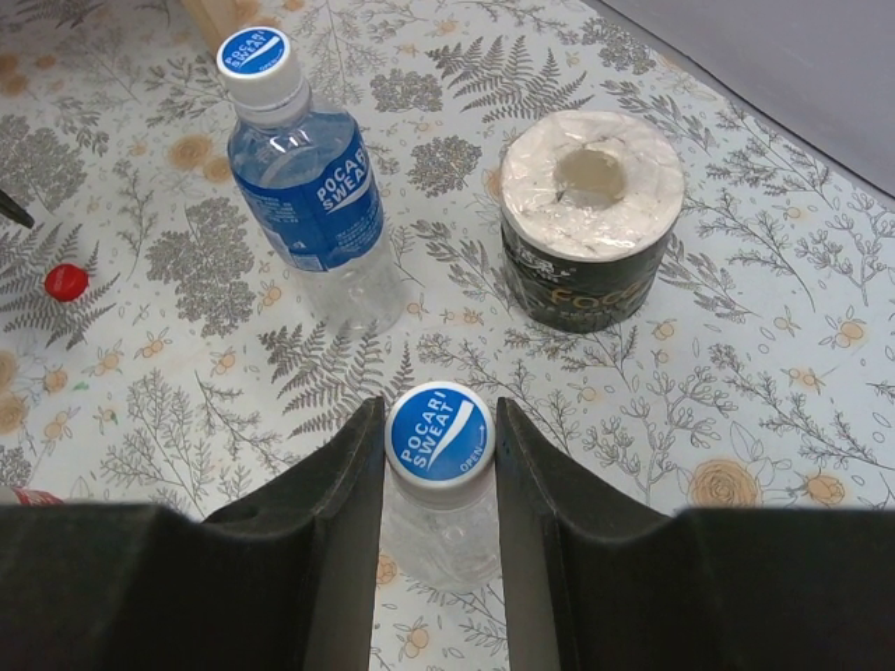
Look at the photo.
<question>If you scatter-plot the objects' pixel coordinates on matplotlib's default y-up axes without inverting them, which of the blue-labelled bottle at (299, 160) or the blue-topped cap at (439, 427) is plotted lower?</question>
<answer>the blue-labelled bottle</answer>
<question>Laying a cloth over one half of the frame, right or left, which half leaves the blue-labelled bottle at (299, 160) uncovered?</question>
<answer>right</answer>
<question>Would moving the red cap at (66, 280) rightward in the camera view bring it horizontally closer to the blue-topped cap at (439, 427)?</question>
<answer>yes</answer>
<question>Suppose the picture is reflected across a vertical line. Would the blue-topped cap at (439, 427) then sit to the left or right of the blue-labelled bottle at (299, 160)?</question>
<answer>left</answer>
